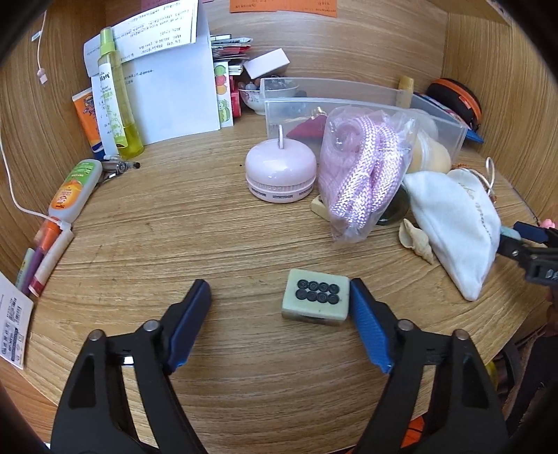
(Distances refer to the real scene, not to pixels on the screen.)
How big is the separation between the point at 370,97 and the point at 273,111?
22.9cm

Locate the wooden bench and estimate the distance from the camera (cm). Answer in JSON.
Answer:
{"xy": [174, 223], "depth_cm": 16.3}

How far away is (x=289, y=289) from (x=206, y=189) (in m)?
0.13

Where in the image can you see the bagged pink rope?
[359, 174]

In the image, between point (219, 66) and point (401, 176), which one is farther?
point (219, 66)

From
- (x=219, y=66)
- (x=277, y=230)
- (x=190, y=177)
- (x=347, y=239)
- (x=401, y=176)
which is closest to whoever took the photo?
(x=401, y=176)

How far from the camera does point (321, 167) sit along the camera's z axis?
0.17 meters

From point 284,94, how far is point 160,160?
211mm

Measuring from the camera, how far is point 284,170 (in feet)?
0.52

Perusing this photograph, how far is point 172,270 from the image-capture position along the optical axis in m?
0.13

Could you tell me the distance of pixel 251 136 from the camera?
0.910 feet

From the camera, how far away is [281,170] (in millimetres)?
159

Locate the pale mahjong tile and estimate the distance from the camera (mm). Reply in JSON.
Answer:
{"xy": [315, 301], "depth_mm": 102}

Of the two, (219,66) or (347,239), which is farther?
(219,66)

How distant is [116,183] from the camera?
0.21m

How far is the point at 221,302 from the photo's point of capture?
0.12 metres

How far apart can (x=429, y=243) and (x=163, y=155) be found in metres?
0.32

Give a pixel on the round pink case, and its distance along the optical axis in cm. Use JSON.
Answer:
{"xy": [280, 172], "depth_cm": 15.9}

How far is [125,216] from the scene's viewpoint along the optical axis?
170mm

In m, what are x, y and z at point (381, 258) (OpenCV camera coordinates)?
(0.073, 0.023, 0.139)

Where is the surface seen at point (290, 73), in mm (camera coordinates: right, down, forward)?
(23, -307, 353)
